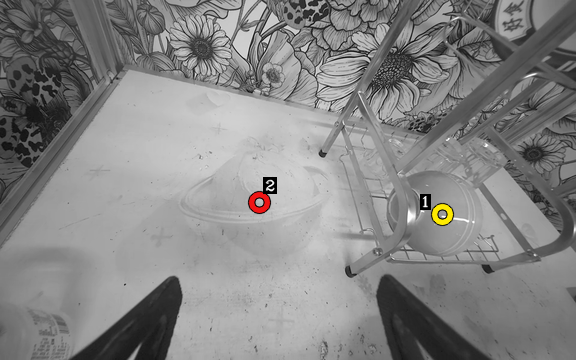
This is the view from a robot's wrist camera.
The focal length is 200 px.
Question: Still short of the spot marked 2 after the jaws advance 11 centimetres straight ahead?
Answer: Yes

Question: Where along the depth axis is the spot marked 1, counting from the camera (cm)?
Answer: 24.8 centimetres

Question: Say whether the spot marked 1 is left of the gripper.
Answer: No

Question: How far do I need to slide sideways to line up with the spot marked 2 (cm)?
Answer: 3.3 centimetres left

